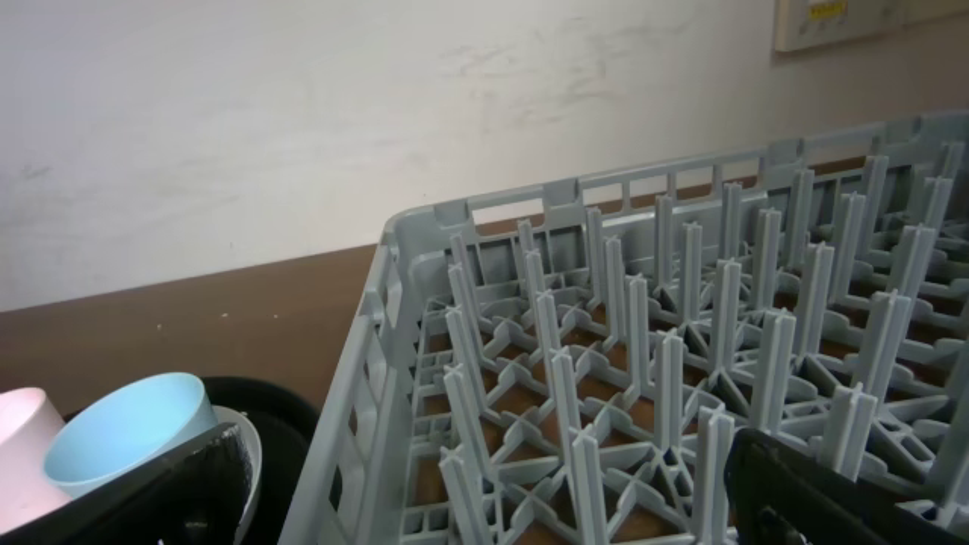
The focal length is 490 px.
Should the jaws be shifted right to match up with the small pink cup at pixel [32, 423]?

No

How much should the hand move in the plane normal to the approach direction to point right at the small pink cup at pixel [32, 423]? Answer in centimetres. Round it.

25 to the left; 11 down

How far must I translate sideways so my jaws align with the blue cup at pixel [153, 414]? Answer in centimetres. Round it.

19 to the left

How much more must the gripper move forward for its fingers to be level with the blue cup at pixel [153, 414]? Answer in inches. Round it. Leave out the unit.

6

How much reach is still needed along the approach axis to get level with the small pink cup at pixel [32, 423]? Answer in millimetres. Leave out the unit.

134

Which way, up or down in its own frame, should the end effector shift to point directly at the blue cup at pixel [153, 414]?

down

